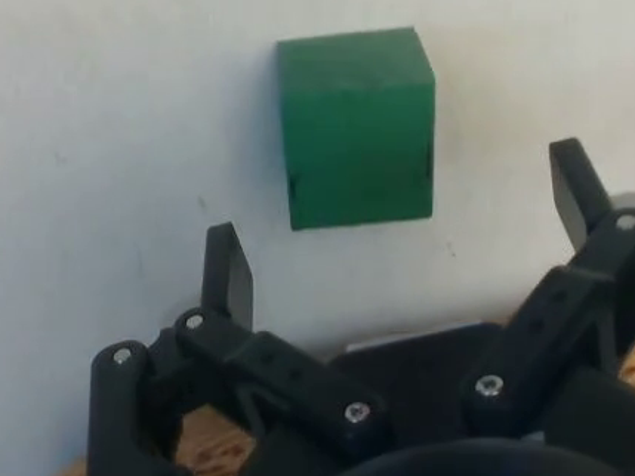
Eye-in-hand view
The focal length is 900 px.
* **estimated width of the green block at x=357, y=92 (mm):** 49
* **the green block at x=357, y=92 camera depth (mm):** 281
